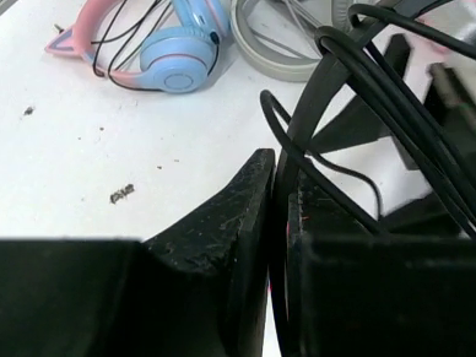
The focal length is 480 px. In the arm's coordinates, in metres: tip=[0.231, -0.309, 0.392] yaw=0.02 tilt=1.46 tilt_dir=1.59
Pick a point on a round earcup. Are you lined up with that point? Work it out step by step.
Round earcup: pixel (177, 57)
Where the gripper would land if it went straight down: (284, 337)
Error right in the image: about -0.129 m
Error up in the image: about 0.276 m
Image right, in the arm's axes = (cos(yaw), sin(yaw)) = (cos(0.02), sin(0.02)) = (1.000, 0.020)
Image up, in the arm's axes = (-sin(yaw), cos(yaw)) = (-0.020, 1.000)
Move = error right * image right + error up * image up = -0.129 * (1.000, 0.020) + 0.276 * (-0.020, 1.000) = (-0.135, 0.273) m
New position = tip + move = (0.231, -0.309) + (-0.135, 0.273) = (0.096, -0.036) m
Length of the move = sqrt((-0.135)^2 + 0.273^2) = 0.305 m
Lined up (within 0.02 m)? 0.305 >= 0.02, so no
